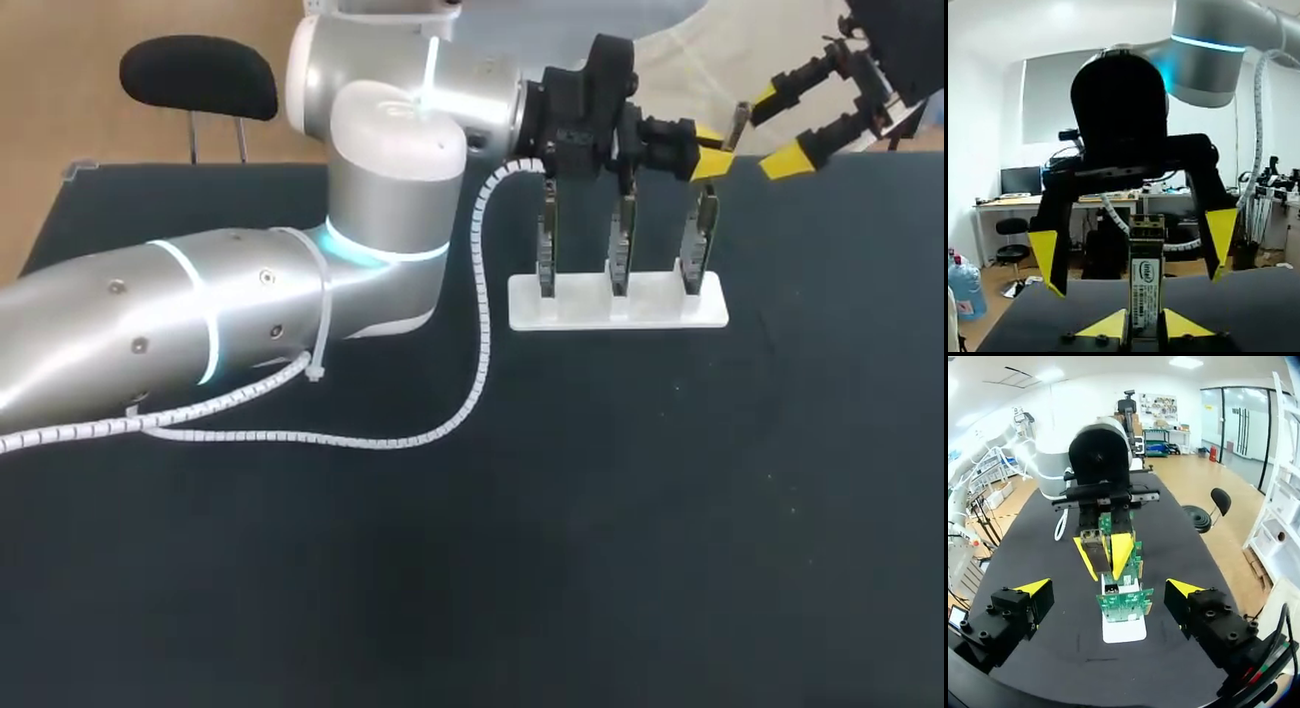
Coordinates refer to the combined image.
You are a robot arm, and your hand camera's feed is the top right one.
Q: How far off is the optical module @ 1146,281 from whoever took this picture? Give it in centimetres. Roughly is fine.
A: 10 cm
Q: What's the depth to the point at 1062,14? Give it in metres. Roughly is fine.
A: 2.31 m
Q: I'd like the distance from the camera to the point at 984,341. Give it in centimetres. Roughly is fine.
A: 30 cm
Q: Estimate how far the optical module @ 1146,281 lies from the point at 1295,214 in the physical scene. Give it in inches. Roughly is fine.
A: 80 in
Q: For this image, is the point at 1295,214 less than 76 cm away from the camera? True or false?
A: false
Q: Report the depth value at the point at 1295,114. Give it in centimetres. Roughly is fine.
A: 263 cm
